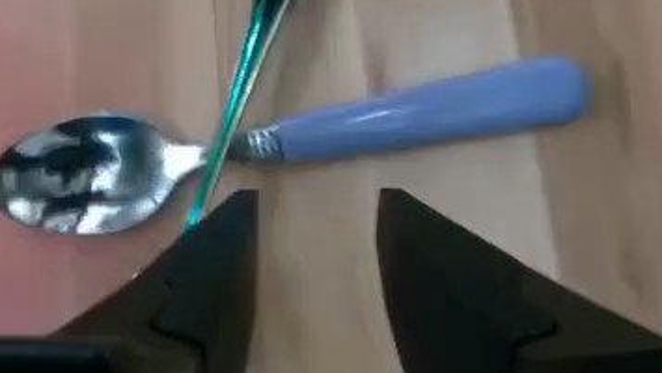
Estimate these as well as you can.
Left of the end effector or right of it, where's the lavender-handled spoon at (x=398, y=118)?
right
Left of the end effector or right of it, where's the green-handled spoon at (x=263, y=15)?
left
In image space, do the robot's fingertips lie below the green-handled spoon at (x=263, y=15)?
yes
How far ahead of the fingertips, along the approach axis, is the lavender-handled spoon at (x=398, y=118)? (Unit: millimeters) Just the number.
57
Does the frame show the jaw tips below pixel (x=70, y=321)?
no
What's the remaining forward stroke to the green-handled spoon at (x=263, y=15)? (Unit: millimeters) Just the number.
82
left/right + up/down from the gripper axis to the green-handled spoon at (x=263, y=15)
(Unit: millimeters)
left 12, up 21
